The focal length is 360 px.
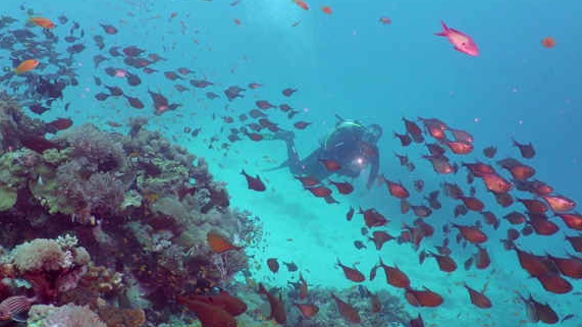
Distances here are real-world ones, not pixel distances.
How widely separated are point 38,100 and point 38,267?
1067 cm

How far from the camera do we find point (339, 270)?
20063mm

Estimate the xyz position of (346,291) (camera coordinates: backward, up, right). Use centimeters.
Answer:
(-1277, -457, 195)

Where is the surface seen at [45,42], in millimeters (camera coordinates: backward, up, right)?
(-11417, 4001, -8109)

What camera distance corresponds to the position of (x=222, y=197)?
22.8 ft

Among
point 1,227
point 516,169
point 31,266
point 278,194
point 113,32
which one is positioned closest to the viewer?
point 31,266

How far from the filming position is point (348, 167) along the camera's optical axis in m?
13.5

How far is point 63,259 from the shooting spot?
11.5 ft

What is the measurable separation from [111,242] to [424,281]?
19675mm

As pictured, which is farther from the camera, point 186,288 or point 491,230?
point 491,230

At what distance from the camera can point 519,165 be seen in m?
6.92

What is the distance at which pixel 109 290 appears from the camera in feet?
13.9

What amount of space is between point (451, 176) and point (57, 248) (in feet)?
160

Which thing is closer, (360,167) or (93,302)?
(93,302)

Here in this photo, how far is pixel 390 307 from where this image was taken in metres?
13.0

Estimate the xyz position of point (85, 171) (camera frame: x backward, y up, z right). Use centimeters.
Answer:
(-469, -11, -277)

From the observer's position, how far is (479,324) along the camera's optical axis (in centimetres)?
1730

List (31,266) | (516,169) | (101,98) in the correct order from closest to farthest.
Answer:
1. (31,266)
2. (516,169)
3. (101,98)

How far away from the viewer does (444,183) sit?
27.0ft

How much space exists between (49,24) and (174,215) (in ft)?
21.2

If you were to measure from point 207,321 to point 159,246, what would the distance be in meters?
2.25

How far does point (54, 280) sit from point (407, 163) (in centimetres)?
819

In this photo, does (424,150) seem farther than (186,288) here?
Yes
